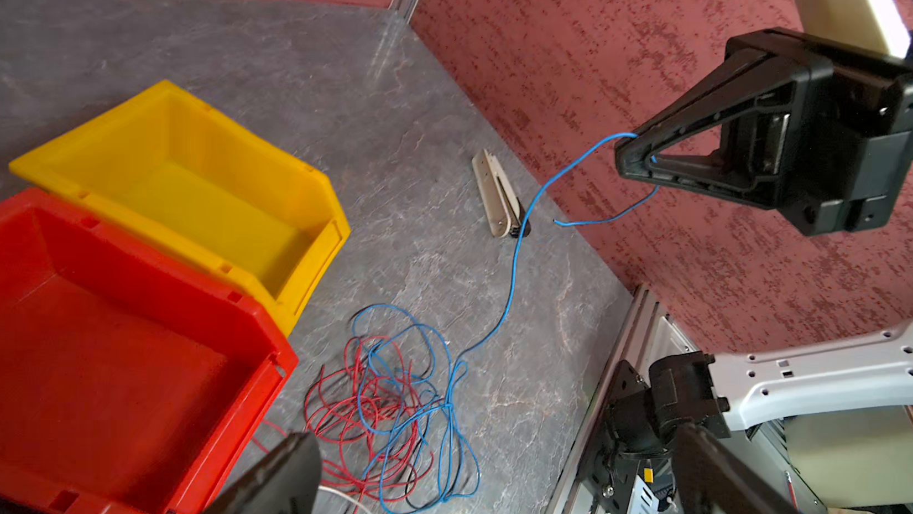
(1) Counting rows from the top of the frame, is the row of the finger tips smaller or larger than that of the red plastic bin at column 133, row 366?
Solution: Larger
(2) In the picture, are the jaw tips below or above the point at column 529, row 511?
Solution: Above
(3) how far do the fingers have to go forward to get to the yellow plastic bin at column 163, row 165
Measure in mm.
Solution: Around 266 mm
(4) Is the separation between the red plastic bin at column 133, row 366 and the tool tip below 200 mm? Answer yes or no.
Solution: No
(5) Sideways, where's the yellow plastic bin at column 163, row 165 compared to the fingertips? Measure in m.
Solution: 0.302 m to the left
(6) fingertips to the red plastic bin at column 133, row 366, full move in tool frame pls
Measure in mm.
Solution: 254 mm to the left, 106 mm down and 132 mm forward
